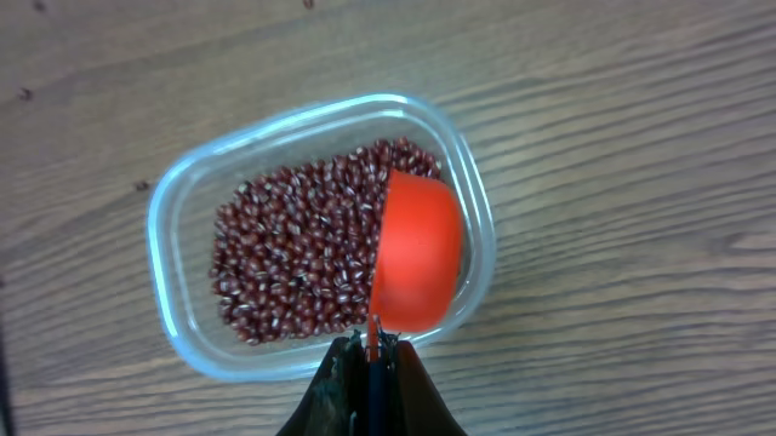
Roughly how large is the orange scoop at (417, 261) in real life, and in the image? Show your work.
Physical size ≈ 5.3 cm
Endpoints: (407, 331), (429, 180)
Apparent size = √((429 − 407)² + (331 − 180)²) = 153 px
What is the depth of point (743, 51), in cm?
22.5
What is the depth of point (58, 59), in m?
0.295
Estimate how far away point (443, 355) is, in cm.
23.5
